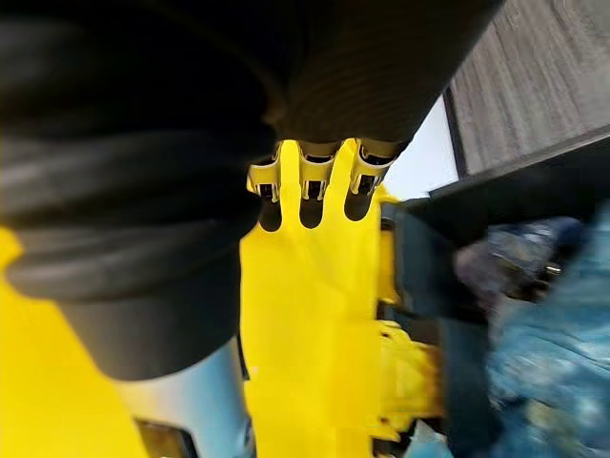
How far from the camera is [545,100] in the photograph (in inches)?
23.29

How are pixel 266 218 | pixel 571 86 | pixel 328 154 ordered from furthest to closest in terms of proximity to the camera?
1. pixel 571 86
2. pixel 266 218
3. pixel 328 154

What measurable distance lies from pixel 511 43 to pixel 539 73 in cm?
13.4

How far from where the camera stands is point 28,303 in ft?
0.567

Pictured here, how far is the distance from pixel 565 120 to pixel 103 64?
78.3 cm

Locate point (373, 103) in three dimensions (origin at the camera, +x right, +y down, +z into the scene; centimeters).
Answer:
(1.8, -3.3, 7.0)

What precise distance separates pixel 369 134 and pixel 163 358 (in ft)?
0.250

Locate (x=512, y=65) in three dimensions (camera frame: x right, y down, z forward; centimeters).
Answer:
(50.5, -40.7, 66.8)

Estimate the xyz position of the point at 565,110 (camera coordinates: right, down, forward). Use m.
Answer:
(0.530, -0.254, 0.559)

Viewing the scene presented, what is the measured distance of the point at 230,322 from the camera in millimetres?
68

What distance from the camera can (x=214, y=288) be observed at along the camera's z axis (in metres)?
0.063

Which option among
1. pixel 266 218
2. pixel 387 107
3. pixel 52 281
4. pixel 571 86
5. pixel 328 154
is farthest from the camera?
pixel 571 86

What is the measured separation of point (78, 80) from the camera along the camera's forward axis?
0.036m

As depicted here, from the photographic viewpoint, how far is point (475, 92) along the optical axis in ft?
2.397

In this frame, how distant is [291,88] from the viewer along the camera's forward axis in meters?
0.062

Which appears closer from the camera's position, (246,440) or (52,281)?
(52,281)

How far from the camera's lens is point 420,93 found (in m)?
0.069

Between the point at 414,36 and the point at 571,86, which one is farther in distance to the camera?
the point at 571,86

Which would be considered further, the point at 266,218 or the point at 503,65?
the point at 503,65

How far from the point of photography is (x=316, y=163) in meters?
0.130

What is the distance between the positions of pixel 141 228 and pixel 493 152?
0.794 meters
